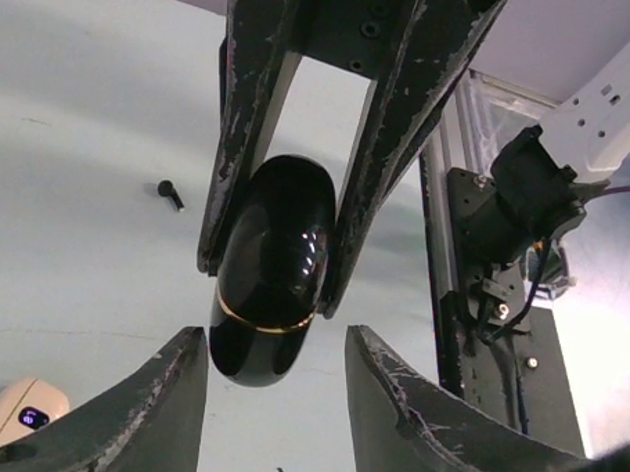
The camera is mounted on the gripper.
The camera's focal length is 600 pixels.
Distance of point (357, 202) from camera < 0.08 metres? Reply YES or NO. NO
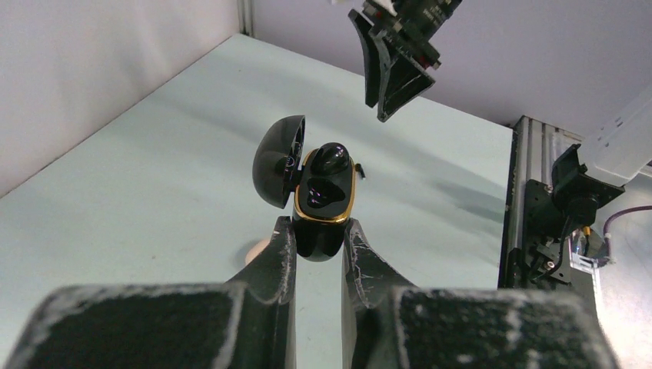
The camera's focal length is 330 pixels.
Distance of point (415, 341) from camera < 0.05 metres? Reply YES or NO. YES
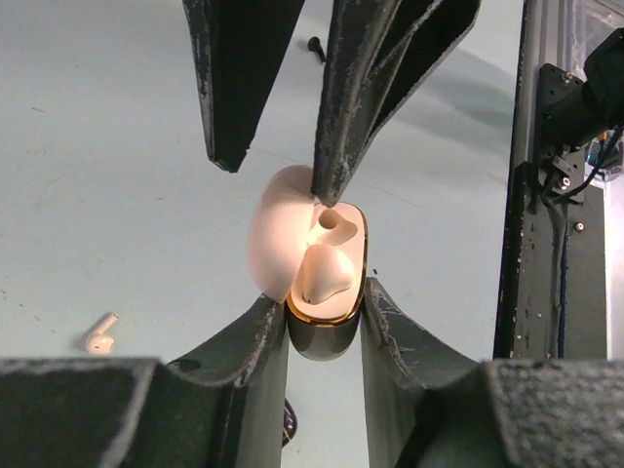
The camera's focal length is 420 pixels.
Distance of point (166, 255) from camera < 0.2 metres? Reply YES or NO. NO
